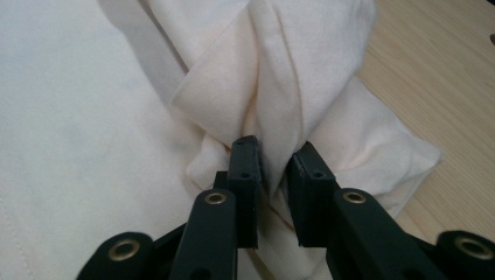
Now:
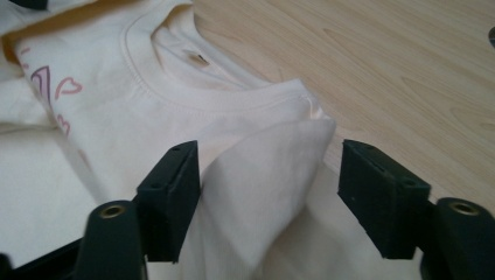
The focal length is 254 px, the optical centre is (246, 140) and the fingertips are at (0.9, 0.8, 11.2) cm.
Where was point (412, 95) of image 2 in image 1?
[437, 51]
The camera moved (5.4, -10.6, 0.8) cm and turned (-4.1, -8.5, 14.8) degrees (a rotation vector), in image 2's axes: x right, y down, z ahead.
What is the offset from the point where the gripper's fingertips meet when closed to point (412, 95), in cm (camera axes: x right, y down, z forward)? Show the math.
Match in image 1: (437, 51)
Lens distortion: small
With the camera's turn undone = (437, 51) rotated by (4.1, 8.5, -14.8) degrees = (474, -43)
Shift in y = -43 − 95 = -138 px
Pixels from centre = -43 − 140 = -183 px
Depth = (focal length × move down − pixels from centre × move ahead) ÷ shift = (254 × (-10.6) − (-183) × 0.8) ÷ (-138) = (-2692.4 − (-146.4)) ÷ (-138) = -2546 ÷ (-138) = 18.4 cm
Right of the camera ≈ 12.2 cm
Down from the camera ≈ -3.3 cm
Offset = (right, down, depth) − fingertips = (12.2, -3.3, 18.4) − (0.9, 0.8, 11.2) = (11.3, -4.1, 7.2) cm
Would the fingertips close on that exact spot? no
